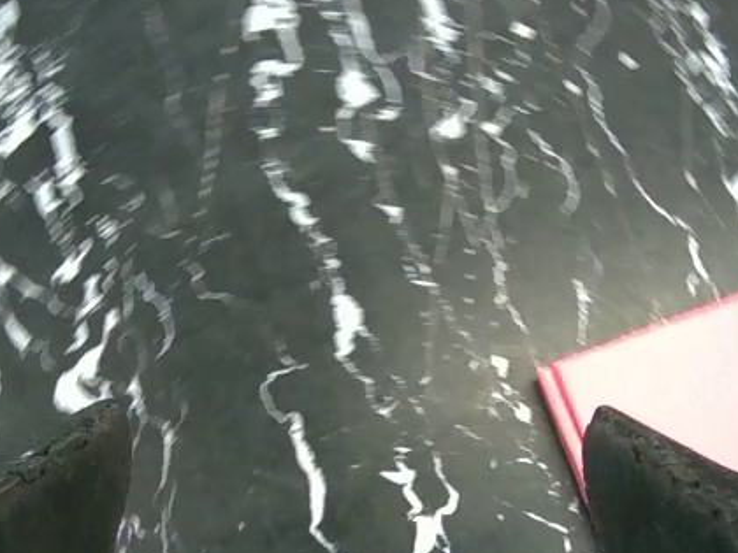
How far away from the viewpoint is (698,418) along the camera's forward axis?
273 millimetres

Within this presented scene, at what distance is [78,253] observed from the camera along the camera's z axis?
360mm

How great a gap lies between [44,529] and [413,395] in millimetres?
222

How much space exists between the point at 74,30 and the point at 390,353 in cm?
23.2

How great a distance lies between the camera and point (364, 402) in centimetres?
32.2

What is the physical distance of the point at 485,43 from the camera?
35.4 centimetres

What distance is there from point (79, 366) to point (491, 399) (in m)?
0.19

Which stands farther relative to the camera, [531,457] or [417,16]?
[417,16]

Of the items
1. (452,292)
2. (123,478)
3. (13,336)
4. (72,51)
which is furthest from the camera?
(72,51)

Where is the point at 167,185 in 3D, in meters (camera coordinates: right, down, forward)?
(-0.095, -0.042, 0.361)

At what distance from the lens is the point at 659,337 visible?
0.28m

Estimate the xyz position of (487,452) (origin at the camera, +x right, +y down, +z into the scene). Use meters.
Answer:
(0.049, 0.072, 0.309)

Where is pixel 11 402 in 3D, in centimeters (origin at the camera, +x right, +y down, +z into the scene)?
(-16.6, 5.9, 34.7)

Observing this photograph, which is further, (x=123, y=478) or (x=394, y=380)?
(x=394, y=380)

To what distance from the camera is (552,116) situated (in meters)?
0.34

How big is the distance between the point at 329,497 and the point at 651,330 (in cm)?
14.5

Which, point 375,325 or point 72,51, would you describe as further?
point 72,51

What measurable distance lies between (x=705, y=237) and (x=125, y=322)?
0.26m

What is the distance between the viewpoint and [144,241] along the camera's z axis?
35.6 centimetres

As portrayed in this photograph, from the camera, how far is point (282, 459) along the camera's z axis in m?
0.32

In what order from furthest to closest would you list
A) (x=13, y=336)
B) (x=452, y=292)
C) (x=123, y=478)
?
(x=13, y=336) > (x=452, y=292) > (x=123, y=478)

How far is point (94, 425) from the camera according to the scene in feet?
0.43

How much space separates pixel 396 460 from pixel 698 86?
20.7cm
